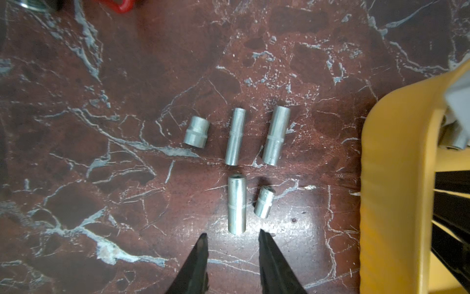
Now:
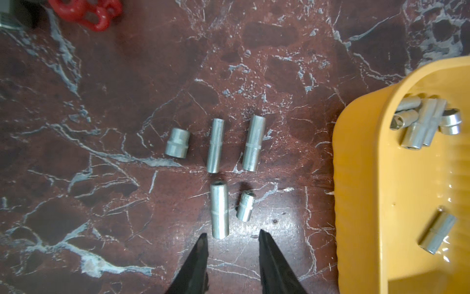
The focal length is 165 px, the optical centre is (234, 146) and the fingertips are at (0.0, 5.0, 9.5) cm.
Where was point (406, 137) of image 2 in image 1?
[446, 137]
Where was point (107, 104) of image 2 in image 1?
[127, 90]
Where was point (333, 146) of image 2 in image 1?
[362, 143]
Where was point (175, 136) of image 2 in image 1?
[195, 125]
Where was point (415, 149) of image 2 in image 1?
[457, 150]
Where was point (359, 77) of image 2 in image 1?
[394, 69]
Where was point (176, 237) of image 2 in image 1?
[191, 229]
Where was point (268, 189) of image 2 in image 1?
[288, 186]
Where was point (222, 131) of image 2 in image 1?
[243, 122]
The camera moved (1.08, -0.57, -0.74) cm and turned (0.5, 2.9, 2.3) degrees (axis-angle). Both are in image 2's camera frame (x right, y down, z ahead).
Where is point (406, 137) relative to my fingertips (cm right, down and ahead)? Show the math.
In image 1: (446, 137)
Lens distortion: small
With the camera's turn undone = (446, 137) rotated by (-0.5, -2.9, -2.3) degrees = (425, 131)
Disparity in x = 425 - 406 = 19 px
Pixels from centre = 425 - 234 = 191 px
Depth = (focal length * move right - pixels from centre * move ahead) / disparity = (165 * 1.08 - 191 * (-0.74)) / 19 = (178.2 - (-141.34)) / 19 = 319.54 / 19 = 16.8 cm
Right of the camera = (x - centre x) * depth / focal length = (406 - 234) * 16.8 / 165 = 17.5 cm
Down from the camera = (y - centre y) * depth / focal length = (137 - 146) * 16.8 / 165 = -0.9 cm
From the fingertips = (right, down, depth) - fingertips = (17.5, -0.9, 16.8) - (0.0, 5.0, 9.5) = (17.5, -5.9, 7.3) cm
Between the fingers? no
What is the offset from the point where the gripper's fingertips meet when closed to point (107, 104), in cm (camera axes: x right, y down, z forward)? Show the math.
In image 1: (127, 90)
Lens distortion: small, but non-square pixels can throw off triangulation
Depth ≈ 14.8 cm
Right of the camera ≈ -11.4 cm
Down from the camera ≈ -3.5 cm
From the fingertips = (right, down, depth) - fingertips = (-11.4, -3.5, 14.8) - (0.0, 5.0, 9.5) = (-11.4, -8.5, 5.3) cm
Between the fingers? no
